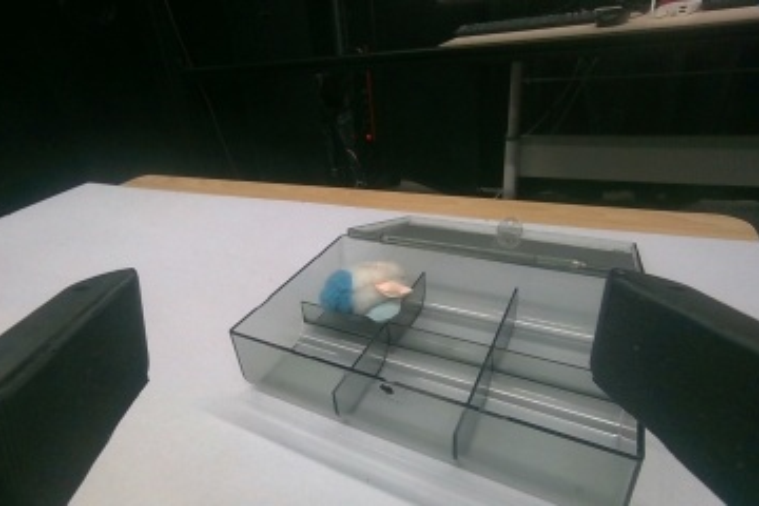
The estimated width of the plush toy at (363, 289) is 0.032 m.
The actual length of the plush toy at (363, 289) is close to 0.053 m.
The plush toy at (363, 289) appears at a camera distance of 0.263 m.
